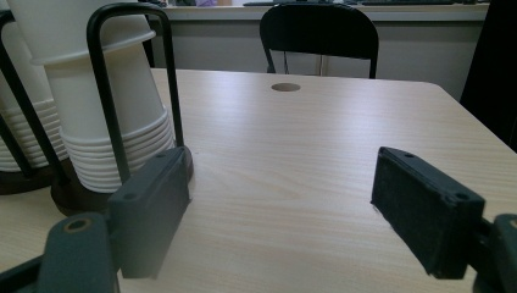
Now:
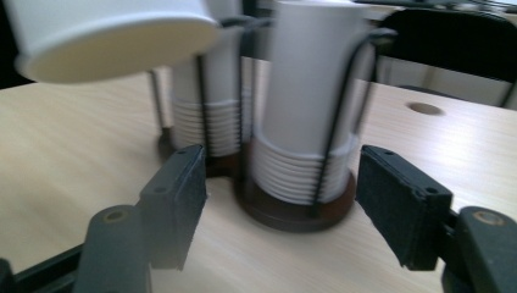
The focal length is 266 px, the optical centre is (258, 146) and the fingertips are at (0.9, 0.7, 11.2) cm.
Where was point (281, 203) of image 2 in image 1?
[99, 195]
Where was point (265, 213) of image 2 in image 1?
[80, 210]
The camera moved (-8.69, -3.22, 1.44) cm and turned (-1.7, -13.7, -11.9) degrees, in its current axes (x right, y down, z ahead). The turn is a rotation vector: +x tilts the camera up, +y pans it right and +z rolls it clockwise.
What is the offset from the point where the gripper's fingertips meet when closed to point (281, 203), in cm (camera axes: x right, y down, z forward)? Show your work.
Same point in image 1: (99, 195)
Lens distortion: small
Without the rotation = (99, 195) rotated by (1.7, 13.7, 11.9) degrees = (171, 158)
Parallax in x = 171 − 281 = -110 px
Pixels from centre = 171 − 258 = -87 px
Depth = (focal length × move right − pixels from centre × move ahead) ÷ parallax = (266 × (-8.69) − (-87) × 1.44) ÷ (-110) = (-2311.54 − (-125.28)) ÷ (-110) = -2186.26 ÷ (-110) = 19.9 cm
Right of the camera = (x − centre x) × depth ÷ focal length = (281 − 258) × 19.9 ÷ 266 = 1.7 cm
Down from the camera = (y − centre y) × depth ÷ focal length = (203 − 146) × 19.9 ÷ 266 = 4.3 cm
Offset = (right, down, depth) − fingertips = (1.7, 4.3, 19.9) − (0.9, 0.7, 11.2) = (0.8, 3.6, 8.7) cm
Between the fingers? no
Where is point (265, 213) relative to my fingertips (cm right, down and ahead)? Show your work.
Same point in image 1: (80, 210)
Lens distortion: small
Without the rotation = (80, 210) rotated by (1.7, 13.7, 11.9) degrees = (154, 167)
Parallax in x = 154 − 265 = -111 px
Pixels from centre = 154 − 258 = -104 px
Depth = (focal length × move right − pixels from centre × move ahead) ÷ parallax = (266 × (-8.69) − (-104) × 1.44) ÷ (-111) = (-2311.54 − (-149.76)) ÷ (-111) = -2161.78 ÷ (-111) = 19.5 cm
Right of the camera = (x − centre x) × depth ÷ focal length = (265 − 258) × 19.5 ÷ 266 = 0.5 cm
Down from the camera = (y − centre y) × depth ÷ focal length = (213 − 146) × 19.5 ÷ 266 = 4.9 cm
Offset = (right, down, depth) − fingertips = (0.5, 4.9, 19.5) − (0.9, 0.7, 11.2) = (-0.4, 4.2, 8.3) cm
Between the fingers? no
